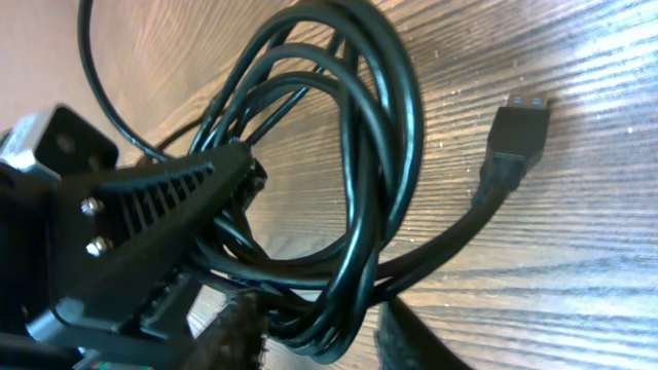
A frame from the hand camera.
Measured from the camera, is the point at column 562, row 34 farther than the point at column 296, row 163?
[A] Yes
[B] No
[B] No
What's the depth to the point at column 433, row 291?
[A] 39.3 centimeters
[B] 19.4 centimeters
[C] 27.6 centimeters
[B] 19.4 centimeters
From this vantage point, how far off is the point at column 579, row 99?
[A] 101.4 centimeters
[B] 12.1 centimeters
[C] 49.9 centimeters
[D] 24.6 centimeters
[B] 12.1 centimeters
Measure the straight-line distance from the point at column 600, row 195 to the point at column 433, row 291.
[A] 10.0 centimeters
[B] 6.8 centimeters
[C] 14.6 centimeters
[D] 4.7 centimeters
[A] 10.0 centimeters
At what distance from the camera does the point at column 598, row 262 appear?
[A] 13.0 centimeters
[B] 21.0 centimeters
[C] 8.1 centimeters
[A] 13.0 centimeters
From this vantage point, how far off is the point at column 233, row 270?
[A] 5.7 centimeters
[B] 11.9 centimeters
[B] 11.9 centimeters
